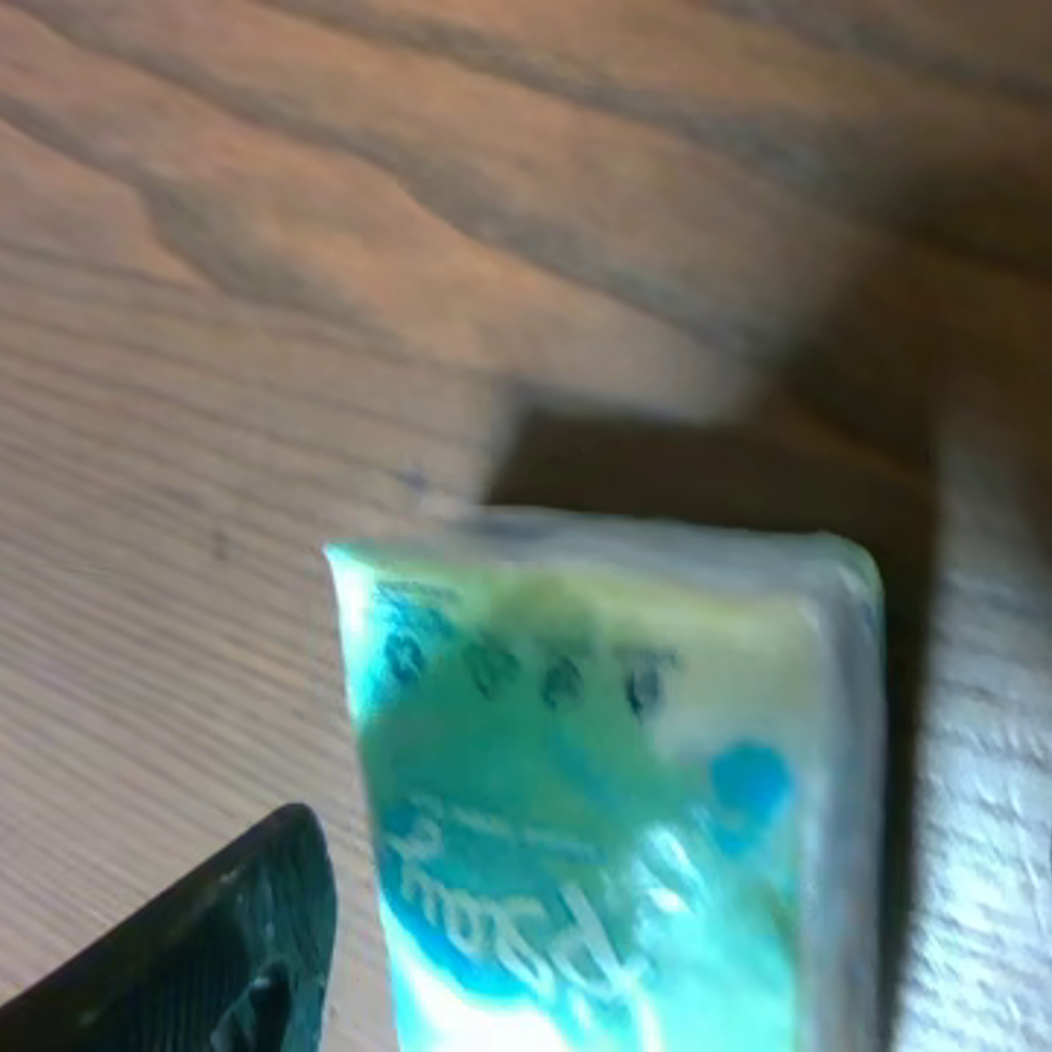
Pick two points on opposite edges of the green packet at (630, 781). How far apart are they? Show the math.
Actual size: about 5.0 cm
Edge pixels: (369, 781), (878, 781)
Apparent size = 878 - 369 = 509 px
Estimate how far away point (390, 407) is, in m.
0.12
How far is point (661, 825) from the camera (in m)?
0.08
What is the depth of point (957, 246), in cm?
8.8
